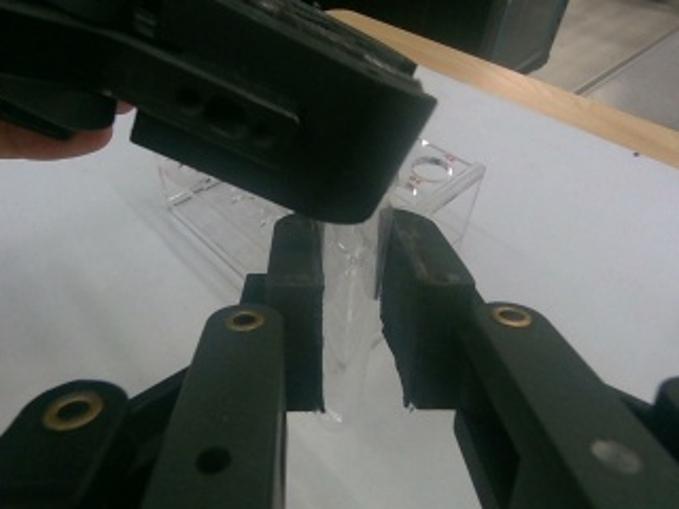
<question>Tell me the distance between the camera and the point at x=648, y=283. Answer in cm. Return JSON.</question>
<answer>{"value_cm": 25.6}</answer>
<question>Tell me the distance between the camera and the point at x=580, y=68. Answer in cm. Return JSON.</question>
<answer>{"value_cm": 207.5}</answer>
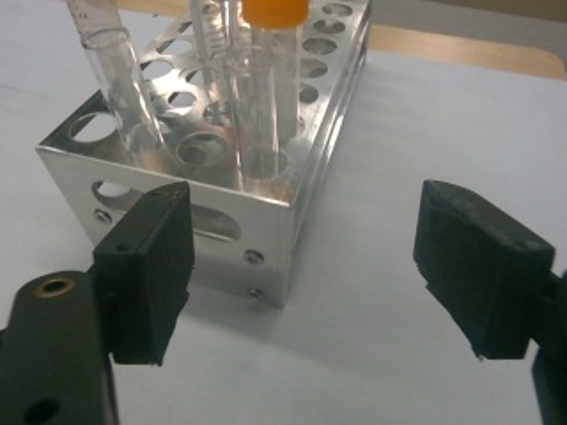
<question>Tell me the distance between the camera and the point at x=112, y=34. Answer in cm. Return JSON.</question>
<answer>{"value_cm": 14.2}</answer>
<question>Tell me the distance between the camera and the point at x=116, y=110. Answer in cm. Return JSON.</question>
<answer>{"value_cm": 15.5}</answer>
